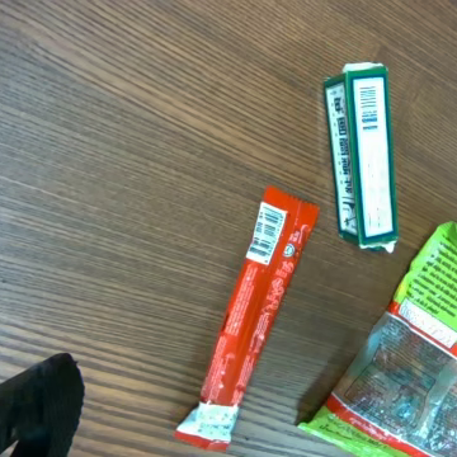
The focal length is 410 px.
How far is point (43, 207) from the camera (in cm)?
19.7
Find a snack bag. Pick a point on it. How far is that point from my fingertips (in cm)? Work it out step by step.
Where the fingertips would meet: pixel (284, 375), depth ≈ 9.5 cm
Snack bag: pixel (288, 215), depth ≈ 23.8 cm
Ahead = object depth − fingertip depth = 23.8 − 9.5 = 14.3 cm
Right of the fingertips ≈ 0.1 cm
Down from the fingertips ≈ -4.2 cm
Straight-line distance = √(ahead² + right² + down²) = √(14.3² + 0.1² + (-4.2)²) = 14.9 cm
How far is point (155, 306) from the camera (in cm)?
22.4
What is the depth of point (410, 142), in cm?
26.6
